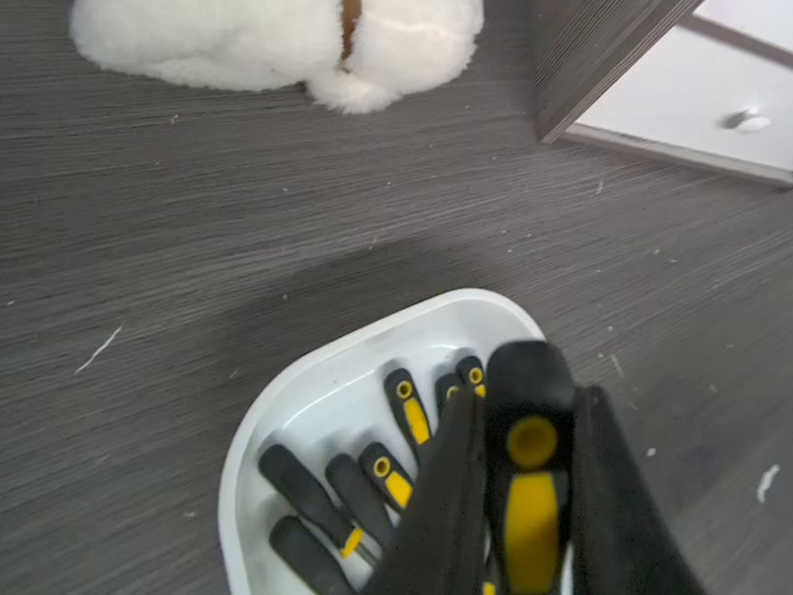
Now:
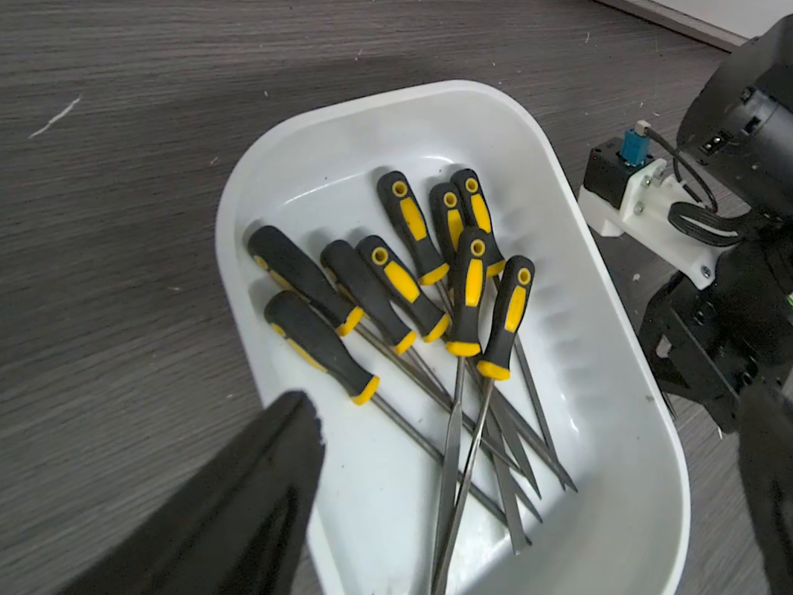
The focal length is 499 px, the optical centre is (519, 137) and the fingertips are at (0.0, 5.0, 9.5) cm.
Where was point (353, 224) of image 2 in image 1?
[362, 425]
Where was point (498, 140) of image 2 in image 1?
[498, 330]
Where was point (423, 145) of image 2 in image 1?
[429, 336]
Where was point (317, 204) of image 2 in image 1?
[327, 410]
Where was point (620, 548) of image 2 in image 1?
out of view
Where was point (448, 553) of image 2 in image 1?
out of view
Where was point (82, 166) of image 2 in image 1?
[119, 396]
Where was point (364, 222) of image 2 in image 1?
[372, 421]
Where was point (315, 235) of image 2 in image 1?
[325, 442]
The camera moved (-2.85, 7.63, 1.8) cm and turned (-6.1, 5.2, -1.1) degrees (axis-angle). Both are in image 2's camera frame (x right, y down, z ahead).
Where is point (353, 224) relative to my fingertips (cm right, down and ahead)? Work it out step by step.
In image 1: (362, 425)
Lens distortion: small, but non-square pixels can throw off triangulation
Estimated depth: about 26.2 cm
Right of the camera: about -8.7 cm
Down from the camera: about 4.3 cm
From the fingertips = (right, down, depth) - fingertips = (-8.7, 4.3, 26.2) - (0.0, 5.0, 9.5) = (-8.7, -0.7, 16.7) cm
Is that point where the fingertips would close? no
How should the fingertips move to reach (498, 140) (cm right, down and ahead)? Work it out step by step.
In image 1: (498, 330)
Lens distortion: small, but non-square pixels can throw off triangulation
Estimated depth: about 28.7 cm
Right of the camera = (x - centre x) * depth / focal length = (498 - 519) * 28.7 / 499 = -1.2 cm
Down from the camera = (y - centre y) * depth / focal length = (140 - 137) * 28.7 / 499 = 0.2 cm
From the fingertips = (right, down, depth) - fingertips = (-1.2, 0.2, 28.7) - (0.0, 5.0, 9.5) = (-1.2, -4.8, 19.2) cm
Is that point where the fingertips would close? no
